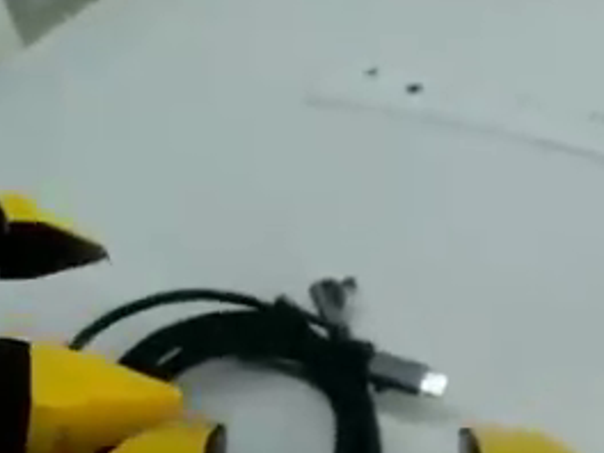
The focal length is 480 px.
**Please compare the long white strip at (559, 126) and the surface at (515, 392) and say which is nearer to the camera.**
surface at (515, 392)

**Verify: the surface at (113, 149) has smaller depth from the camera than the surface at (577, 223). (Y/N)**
N.

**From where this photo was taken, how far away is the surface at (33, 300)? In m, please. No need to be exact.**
0.22

